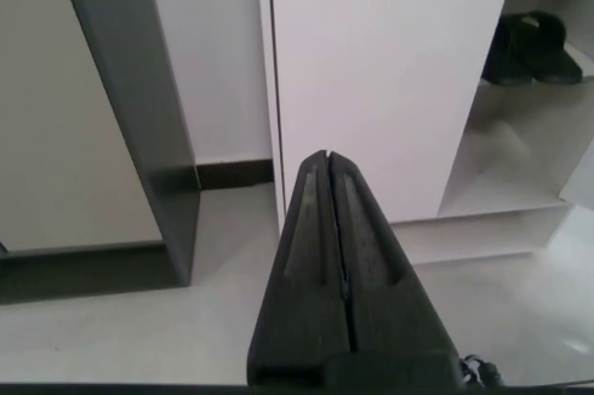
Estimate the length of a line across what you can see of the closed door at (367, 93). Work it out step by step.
Physical span: about 24.5 cm
Edge pixels: (267, 93), (474, 93)
Span in pixels = 474 - 267 = 207 px
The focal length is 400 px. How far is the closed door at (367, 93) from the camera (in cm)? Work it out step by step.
Depth = focal length * physical span / span in pixels = 400 * 24.5 / 207 = 47.3 cm
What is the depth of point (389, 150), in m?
0.512
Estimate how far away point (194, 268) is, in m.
0.700
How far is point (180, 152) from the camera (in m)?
0.695
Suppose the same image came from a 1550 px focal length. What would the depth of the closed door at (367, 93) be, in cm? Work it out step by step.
Depth = focal length * physical span / span in pixels = 1550 * 24.5 / 207 = 183.5 cm
